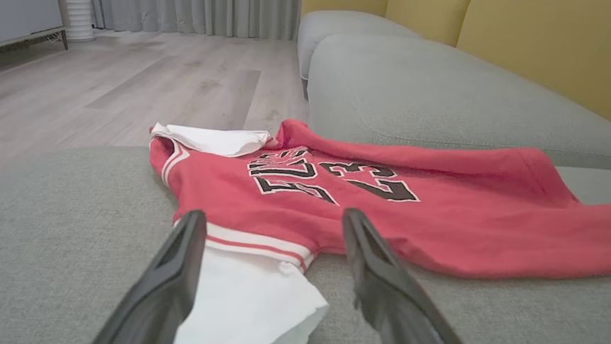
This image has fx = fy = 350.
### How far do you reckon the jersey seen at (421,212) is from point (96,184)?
28.7cm

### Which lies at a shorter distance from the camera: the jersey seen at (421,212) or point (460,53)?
The jersey seen at (421,212)

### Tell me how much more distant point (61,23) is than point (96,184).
199.5cm

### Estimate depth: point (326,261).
23.1cm

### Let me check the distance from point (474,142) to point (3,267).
62.1cm

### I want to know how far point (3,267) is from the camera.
20.5cm

